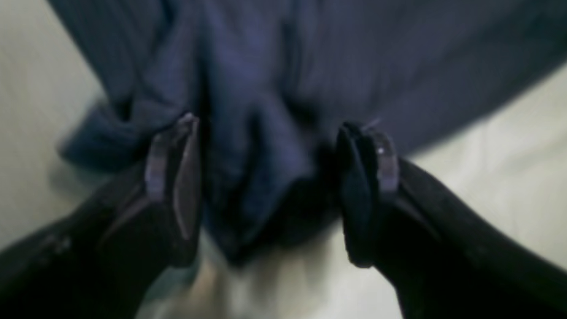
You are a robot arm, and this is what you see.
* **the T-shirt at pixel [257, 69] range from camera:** 128 millimetres
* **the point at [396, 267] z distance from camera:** 81 millimetres
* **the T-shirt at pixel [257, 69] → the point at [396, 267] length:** 85 millimetres
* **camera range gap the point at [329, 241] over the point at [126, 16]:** 33 millimetres
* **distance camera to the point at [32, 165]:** 111 millimetres
